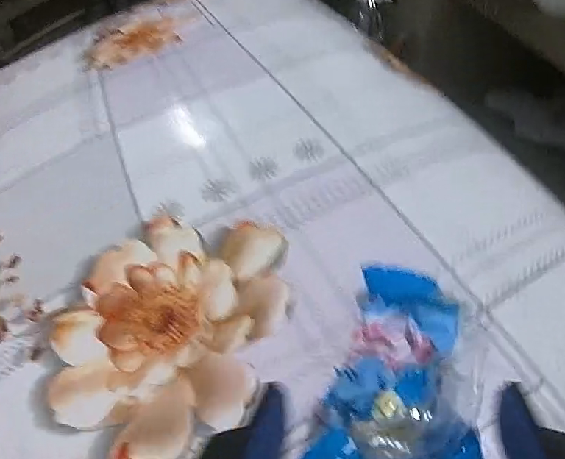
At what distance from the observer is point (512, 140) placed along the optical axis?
88.6 cm

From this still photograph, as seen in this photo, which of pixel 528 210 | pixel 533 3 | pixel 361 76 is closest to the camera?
pixel 528 210

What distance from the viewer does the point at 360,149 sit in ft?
0.703

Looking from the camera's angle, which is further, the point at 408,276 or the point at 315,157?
the point at 315,157

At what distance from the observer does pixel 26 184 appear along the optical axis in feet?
0.764

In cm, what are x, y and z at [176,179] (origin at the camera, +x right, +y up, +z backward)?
(-5.1, 2.5, -21.5)

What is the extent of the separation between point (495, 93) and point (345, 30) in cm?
81.2

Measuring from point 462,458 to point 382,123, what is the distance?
0.561 feet

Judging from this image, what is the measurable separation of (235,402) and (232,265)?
0.055 meters

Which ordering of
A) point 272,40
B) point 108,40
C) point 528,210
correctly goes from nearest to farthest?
point 528,210, point 272,40, point 108,40

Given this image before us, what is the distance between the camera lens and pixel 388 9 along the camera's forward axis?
0.774m

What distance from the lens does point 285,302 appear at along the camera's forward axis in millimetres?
165

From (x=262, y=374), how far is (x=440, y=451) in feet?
0.221

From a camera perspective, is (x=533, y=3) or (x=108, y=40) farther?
(x=533, y=3)

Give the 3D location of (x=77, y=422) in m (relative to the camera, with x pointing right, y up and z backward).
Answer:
(-0.078, -0.065, -0.143)

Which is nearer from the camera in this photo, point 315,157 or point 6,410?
point 6,410

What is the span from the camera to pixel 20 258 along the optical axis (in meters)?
0.197

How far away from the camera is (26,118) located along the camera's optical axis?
283 millimetres

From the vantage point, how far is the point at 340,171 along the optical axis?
20.6cm

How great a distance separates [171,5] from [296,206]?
0.958ft

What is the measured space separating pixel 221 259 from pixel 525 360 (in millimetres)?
122

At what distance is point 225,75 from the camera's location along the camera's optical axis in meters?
0.274

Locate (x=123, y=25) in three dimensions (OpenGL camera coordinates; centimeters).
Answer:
(-15.0, 18.3, -36.3)
